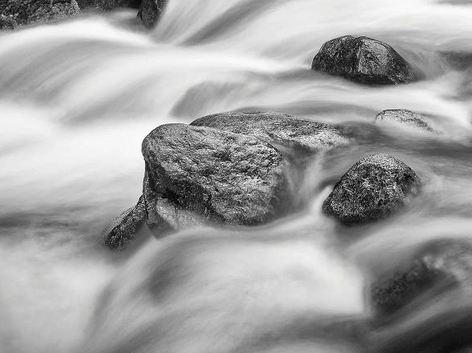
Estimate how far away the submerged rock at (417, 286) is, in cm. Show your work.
Edge pixels: (373, 303), (446, 267)
Real size ≈ 37.6 cm
Size in the image = √((446 - 373)² + (303 - 267)²) = 81 px
Focal length ≈ 600 px
Distance from the camera = focal length × real size / size in the image = 600 × 37.6 / 81 = 278.5 cm
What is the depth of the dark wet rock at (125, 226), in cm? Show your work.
Edge pixels: (144, 201), (107, 246)
Real size ≈ 35.2 cm
Size in the image = √((144 - 107)² + (246 - 201)²) = 58 px
Distance from the camera = focal length × real size / size in the image = 600 × 35.2 / 58 = 364.1 cm
